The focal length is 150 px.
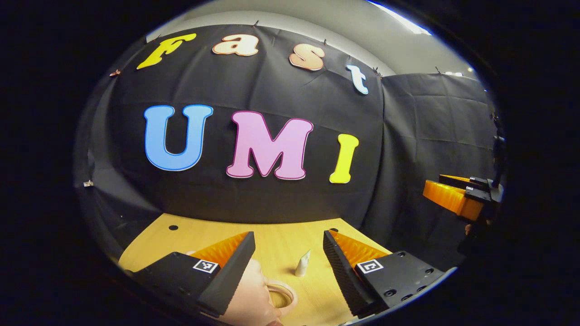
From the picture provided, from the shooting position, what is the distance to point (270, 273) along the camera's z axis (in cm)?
36.7

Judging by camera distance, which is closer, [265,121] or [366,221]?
[265,121]

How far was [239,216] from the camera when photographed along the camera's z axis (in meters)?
0.658

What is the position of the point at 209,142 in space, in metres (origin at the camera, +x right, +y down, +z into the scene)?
(-0.322, -0.106, 0.514)

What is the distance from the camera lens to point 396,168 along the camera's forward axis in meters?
0.788

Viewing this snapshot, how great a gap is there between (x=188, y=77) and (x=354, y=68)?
0.993 m

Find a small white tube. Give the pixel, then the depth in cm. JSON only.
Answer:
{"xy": [302, 264], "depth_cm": 33.5}

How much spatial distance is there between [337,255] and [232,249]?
83 millimetres

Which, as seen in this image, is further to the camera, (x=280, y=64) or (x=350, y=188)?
(x=350, y=188)

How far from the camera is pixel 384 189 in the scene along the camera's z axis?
32.60 inches

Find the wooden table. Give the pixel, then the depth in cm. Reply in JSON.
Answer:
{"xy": [190, 233], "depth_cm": 50.5}

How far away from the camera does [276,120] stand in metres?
0.588

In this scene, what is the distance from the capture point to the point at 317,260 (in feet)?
1.460

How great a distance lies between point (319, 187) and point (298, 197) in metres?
0.125

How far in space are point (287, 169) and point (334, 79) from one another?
0.630 meters

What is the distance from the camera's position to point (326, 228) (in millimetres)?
716

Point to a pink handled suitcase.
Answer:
(260,299)

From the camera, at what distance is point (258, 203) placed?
26.14 inches

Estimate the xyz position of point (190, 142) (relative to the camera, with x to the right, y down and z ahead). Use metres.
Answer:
(-0.398, -0.108, 0.478)
